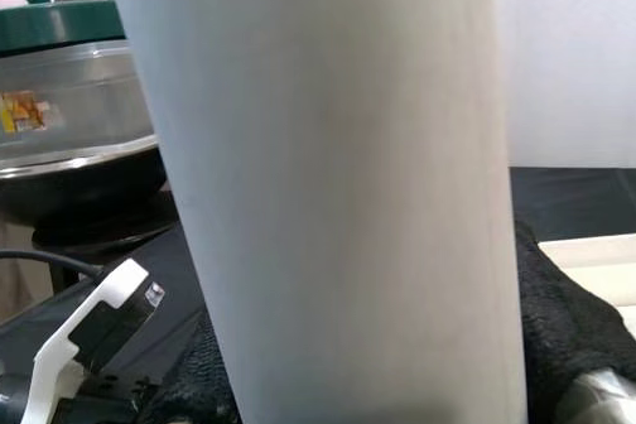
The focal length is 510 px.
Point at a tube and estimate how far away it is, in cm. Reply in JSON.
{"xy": [327, 226], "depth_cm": 5.6}
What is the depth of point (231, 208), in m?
0.059
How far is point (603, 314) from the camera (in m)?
0.067
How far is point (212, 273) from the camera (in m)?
0.061
